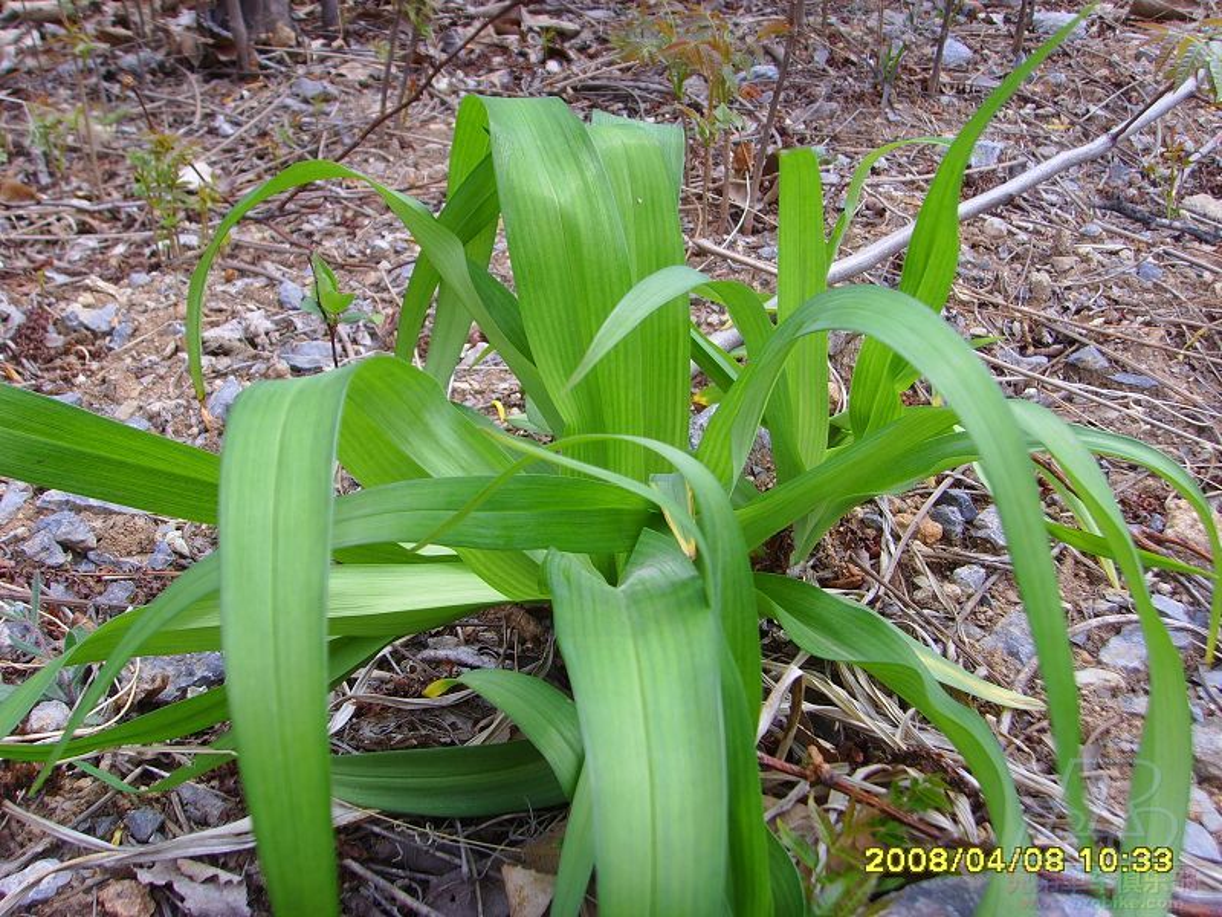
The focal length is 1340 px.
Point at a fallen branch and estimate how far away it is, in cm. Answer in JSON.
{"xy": [972, 205], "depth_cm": 96.9}
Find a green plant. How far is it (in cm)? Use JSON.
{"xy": [171, 187], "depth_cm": 97.8}
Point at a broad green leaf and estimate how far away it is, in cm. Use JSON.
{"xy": [987, 443], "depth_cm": 46.7}
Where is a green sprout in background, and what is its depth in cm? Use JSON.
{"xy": [332, 303], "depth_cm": 74.9}
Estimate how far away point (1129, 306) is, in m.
0.952
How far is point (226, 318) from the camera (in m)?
0.951
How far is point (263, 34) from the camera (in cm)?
135.4
